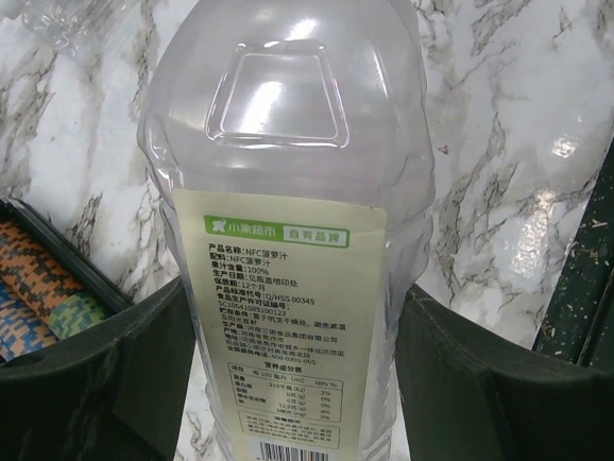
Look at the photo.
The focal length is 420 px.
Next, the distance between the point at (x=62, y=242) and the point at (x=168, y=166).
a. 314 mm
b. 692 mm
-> a.
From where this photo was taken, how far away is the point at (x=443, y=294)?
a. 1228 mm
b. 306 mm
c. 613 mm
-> b.
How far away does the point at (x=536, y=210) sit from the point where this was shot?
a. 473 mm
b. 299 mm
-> b.
